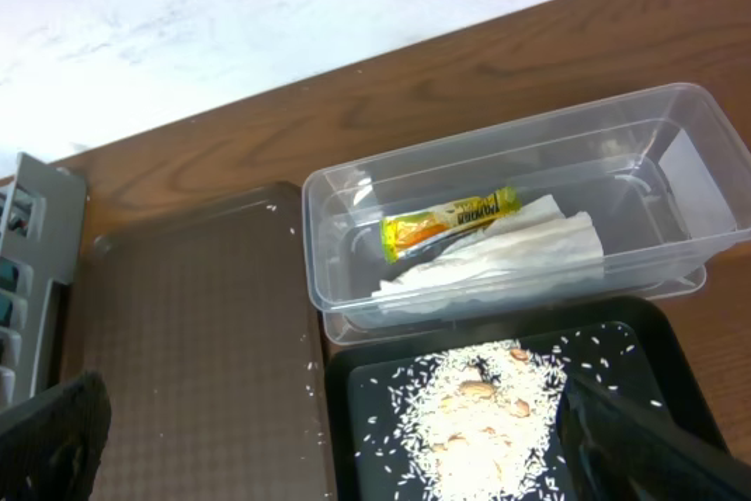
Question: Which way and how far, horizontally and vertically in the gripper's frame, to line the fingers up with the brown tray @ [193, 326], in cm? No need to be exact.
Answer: Move 15 cm to the left and 21 cm down.

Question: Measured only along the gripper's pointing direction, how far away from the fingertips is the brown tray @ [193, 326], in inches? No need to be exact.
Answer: 13 in in the pointing direction.

